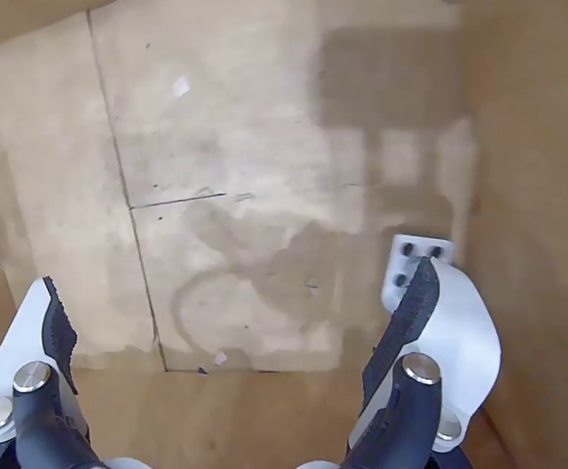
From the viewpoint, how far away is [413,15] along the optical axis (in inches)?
6.31

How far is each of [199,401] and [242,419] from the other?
0.032m

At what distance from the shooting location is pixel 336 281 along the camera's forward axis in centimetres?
19.5

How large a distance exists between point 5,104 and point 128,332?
0.161 metres

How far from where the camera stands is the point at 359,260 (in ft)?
0.624

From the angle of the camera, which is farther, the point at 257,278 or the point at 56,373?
the point at 257,278

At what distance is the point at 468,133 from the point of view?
0.548 ft

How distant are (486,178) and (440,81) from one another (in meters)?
0.048

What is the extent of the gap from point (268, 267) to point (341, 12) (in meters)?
0.128

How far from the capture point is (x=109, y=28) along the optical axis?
177 millimetres

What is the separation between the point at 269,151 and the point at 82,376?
0.660 ft

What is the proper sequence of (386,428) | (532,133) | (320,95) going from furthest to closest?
(320,95)
(532,133)
(386,428)

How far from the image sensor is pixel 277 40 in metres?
0.169

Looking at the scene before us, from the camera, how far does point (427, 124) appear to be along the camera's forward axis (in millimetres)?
171

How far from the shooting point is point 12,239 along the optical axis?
0.216 m

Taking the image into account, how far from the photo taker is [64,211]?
206 millimetres

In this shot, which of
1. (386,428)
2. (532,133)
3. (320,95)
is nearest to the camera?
(386,428)

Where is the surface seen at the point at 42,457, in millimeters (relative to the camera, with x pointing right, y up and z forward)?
(-46, -42, 58)

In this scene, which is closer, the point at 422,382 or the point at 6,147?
the point at 422,382

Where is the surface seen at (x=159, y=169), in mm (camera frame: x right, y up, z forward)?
(-72, 37, 192)

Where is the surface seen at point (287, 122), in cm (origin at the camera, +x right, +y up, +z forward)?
(0.0, 5.6, 17.8)

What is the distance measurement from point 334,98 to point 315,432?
164 millimetres
